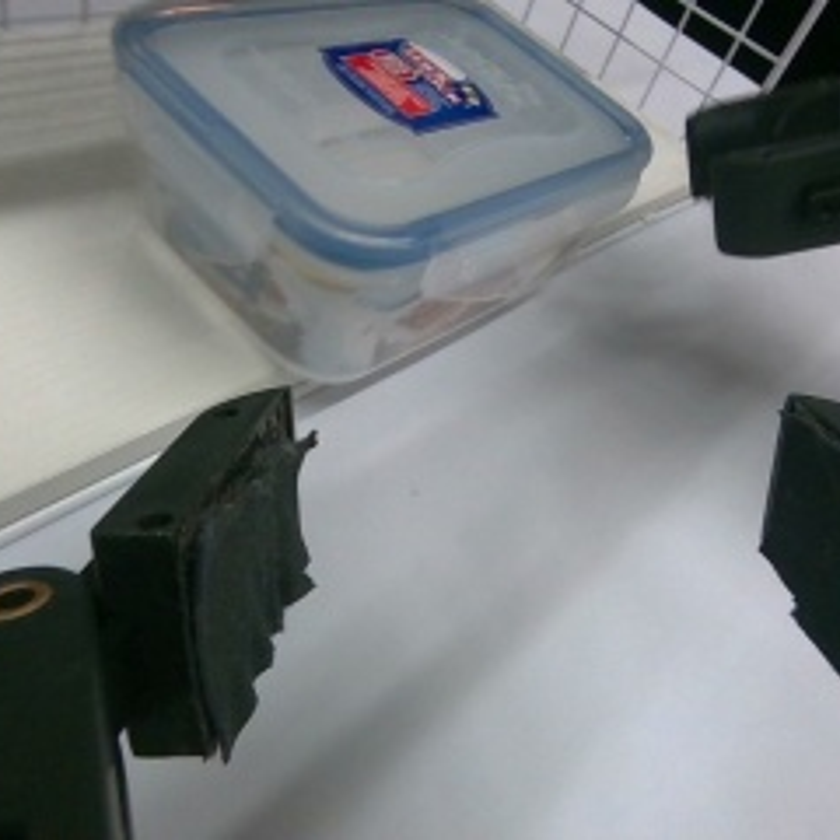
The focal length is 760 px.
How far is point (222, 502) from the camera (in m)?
0.08
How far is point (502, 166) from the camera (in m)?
0.18
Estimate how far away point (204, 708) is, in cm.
7.3
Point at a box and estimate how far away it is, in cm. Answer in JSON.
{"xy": [390, 155], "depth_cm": 16.9}
